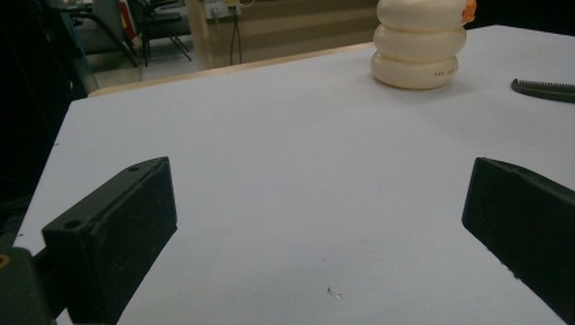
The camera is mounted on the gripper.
What is the true 3D distance from the point at column 252, row 259 to the point at column 217, row 202, in cm?
=> 5.6
Which has the larger distance to the camera, the point at column 399, row 264 or the point at column 376, row 106?
=> point at column 376, row 106
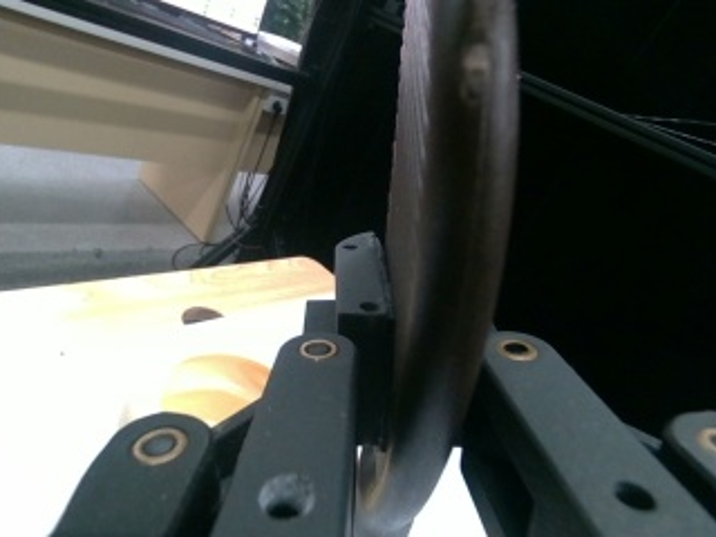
What is the true 3D distance from the point at column 643, row 287 to the point at column 171, row 74, in cm?
=> 142.8
Which has the larger distance to the camera, the point at column 562, row 397 or the point at column 643, row 287?
=> point at column 643, row 287
